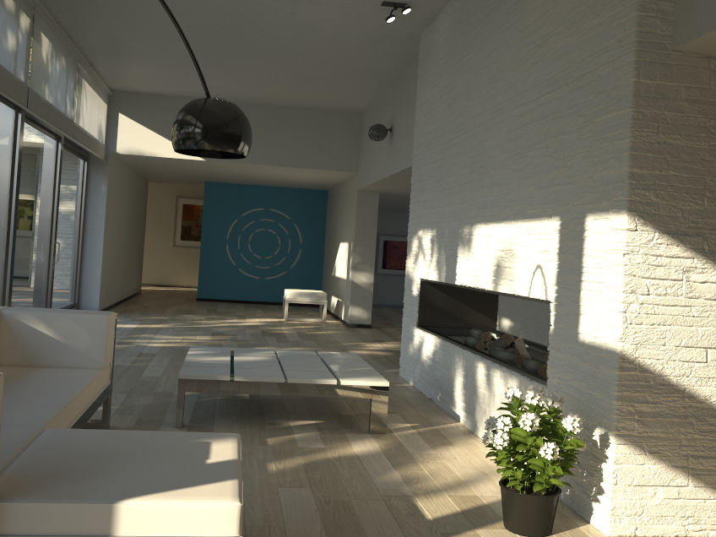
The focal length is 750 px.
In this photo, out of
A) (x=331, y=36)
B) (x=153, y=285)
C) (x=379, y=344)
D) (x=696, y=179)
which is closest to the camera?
(x=696, y=179)

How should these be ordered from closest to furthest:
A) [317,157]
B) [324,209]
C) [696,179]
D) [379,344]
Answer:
[696,179] < [379,344] < [317,157] < [324,209]

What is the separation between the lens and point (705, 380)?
3.07 meters

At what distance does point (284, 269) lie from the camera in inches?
548

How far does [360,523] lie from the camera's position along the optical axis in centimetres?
297

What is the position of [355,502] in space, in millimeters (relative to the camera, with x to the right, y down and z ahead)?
(-10, 989, 3208)

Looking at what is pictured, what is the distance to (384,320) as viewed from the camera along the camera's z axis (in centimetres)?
1218

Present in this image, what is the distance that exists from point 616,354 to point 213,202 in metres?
11.4

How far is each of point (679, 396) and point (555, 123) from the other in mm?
1416

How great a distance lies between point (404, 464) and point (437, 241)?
2237 millimetres

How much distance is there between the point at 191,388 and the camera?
4265mm

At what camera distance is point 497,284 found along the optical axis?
438 centimetres

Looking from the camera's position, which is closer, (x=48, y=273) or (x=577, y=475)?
(x=577, y=475)

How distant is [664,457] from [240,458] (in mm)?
1719

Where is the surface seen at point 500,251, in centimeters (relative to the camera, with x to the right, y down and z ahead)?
(83, -10, 438)

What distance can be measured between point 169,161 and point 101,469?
8942 millimetres

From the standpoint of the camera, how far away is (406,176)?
8.35m

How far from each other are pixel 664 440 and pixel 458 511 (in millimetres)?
886

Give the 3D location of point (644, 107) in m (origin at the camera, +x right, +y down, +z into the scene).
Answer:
(1.15, -0.64, 2.99)

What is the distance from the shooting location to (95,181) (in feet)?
32.9

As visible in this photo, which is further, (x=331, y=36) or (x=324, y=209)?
(x=324, y=209)

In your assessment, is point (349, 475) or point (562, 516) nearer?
point (562, 516)

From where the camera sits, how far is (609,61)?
318cm
